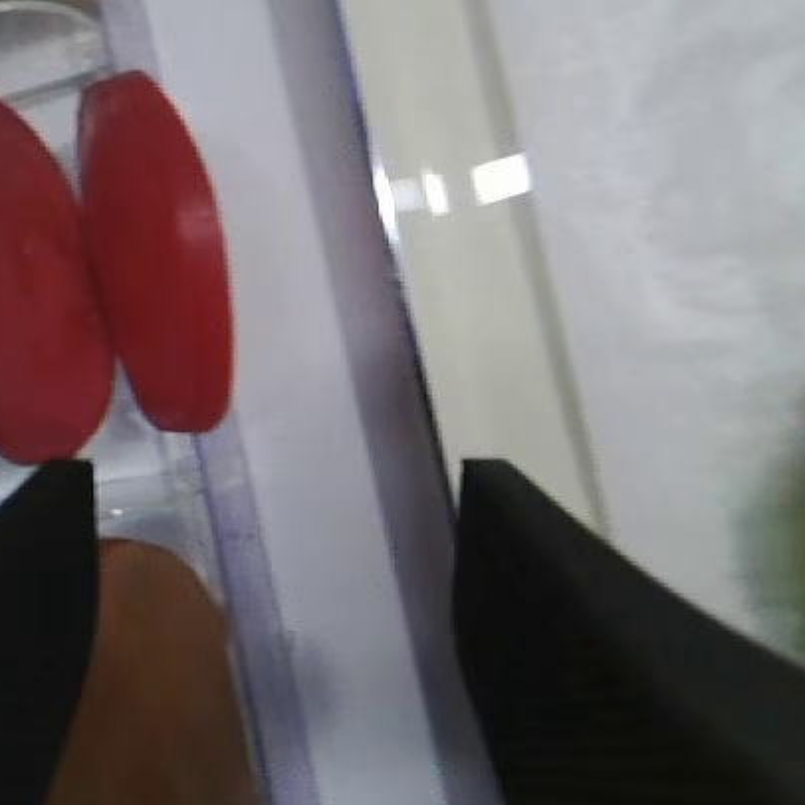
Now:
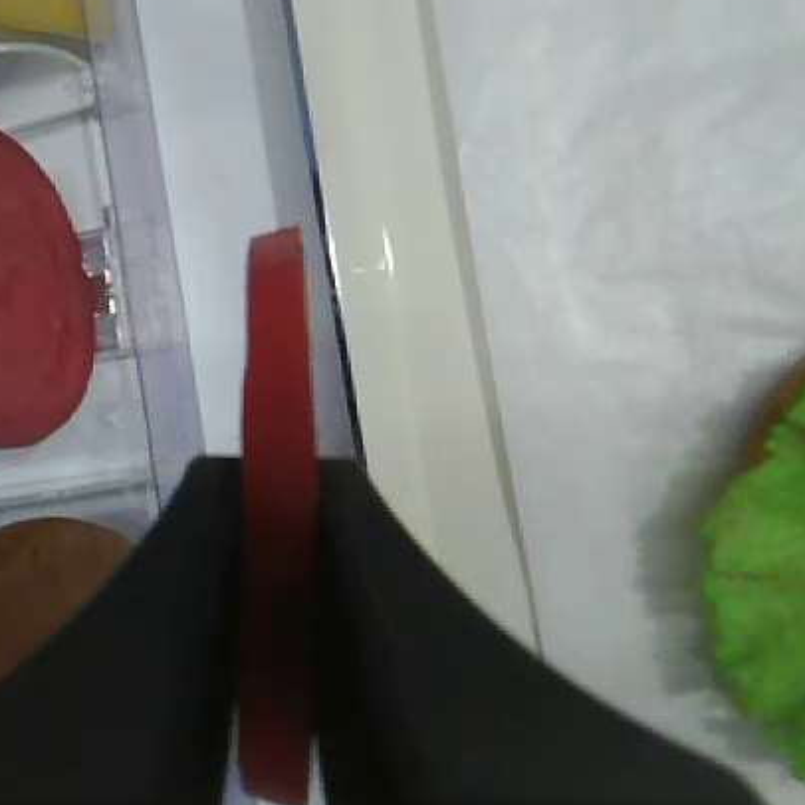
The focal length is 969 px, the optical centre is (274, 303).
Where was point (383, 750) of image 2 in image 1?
on the gripper
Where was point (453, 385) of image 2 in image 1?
[516, 370]
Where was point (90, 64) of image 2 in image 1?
[100, 23]
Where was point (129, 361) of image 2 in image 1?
hidden
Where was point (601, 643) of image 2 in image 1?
hidden
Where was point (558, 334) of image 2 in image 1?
[631, 312]
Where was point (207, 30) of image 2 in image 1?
out of view
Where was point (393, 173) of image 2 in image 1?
[444, 142]
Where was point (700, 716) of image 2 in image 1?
out of view
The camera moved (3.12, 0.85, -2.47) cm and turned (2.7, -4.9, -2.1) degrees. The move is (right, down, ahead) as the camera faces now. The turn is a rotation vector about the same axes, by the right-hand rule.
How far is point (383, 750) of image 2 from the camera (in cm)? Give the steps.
In image 1: it moves with the camera, so can't triangulate
Depth by eye ≈ 6.2 cm
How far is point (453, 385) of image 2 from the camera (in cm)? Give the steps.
In image 1: (516, 370)
Lens distortion: small
With the camera's turn undone = (516, 370) rotated by (-2.7, 4.9, 2.1) degrees = (604, 429)
Disparity in x = 604 - 453 = 151 px
Pixels from centre = 604 - 274 = 330 px
Depth = (focal length * move right - pixels from centre * move ahead) / disparity = (969 * 3.12 - 330 * (-2.47)) / 151 = (3023.28 - (-815.1)) / 151 = 3838.38 / 151 = 25.4 cm
